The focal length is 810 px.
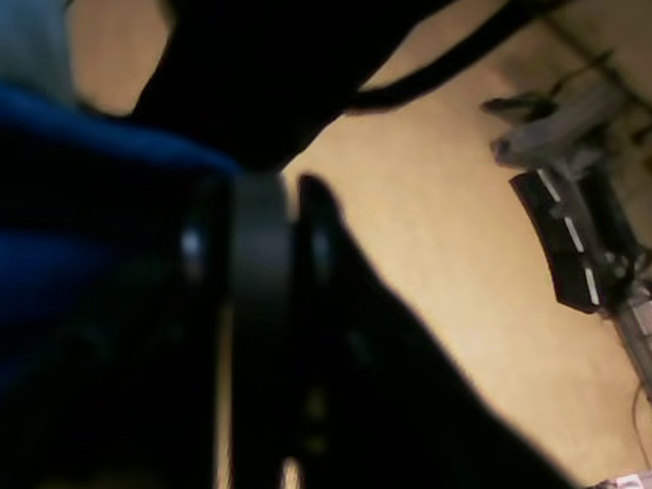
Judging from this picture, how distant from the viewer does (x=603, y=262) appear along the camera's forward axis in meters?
1.875

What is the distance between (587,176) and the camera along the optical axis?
2.011 m

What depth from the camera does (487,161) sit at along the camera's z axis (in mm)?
1777

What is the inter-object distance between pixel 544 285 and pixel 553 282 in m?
0.030

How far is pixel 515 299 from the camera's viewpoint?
63.39 inches

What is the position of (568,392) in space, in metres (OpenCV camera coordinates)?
(0.458, 0.285, 1.576)

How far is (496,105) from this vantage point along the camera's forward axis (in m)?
1.901

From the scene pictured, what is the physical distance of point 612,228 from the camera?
1978 mm

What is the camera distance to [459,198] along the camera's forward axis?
1644 millimetres

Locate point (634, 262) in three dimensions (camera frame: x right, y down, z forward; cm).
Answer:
(72.0, 4.5, 197.0)

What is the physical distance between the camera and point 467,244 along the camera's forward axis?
159.5 centimetres

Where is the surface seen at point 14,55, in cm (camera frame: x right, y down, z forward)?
(-11.3, -6.8, 28.4)

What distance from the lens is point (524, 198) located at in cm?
179.2
